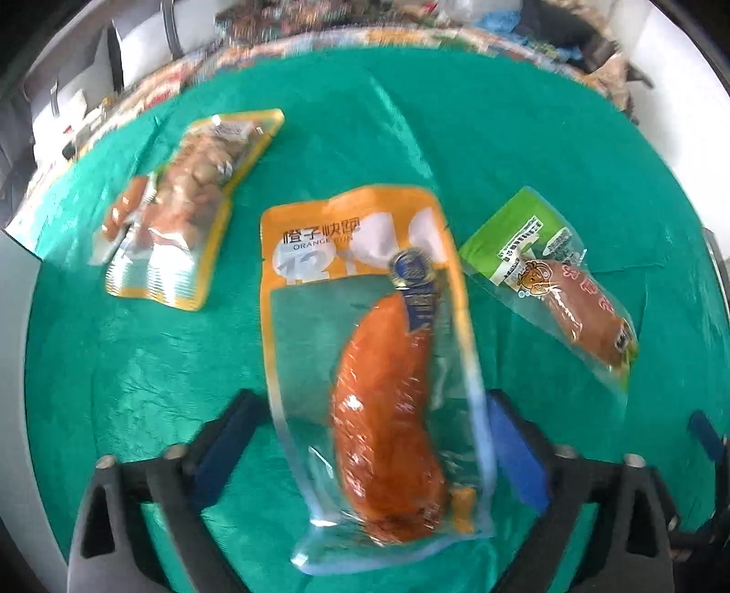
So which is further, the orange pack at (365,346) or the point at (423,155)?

the point at (423,155)

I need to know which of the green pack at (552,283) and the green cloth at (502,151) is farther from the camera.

the green cloth

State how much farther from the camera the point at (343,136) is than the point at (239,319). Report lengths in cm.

about 4 centimeters

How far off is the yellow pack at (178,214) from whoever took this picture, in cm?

about 12 centimeters

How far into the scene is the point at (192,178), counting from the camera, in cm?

about 13 centimeters

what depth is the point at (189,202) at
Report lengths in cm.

about 12 centimeters

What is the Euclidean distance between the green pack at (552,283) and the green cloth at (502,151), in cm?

about 12 centimeters

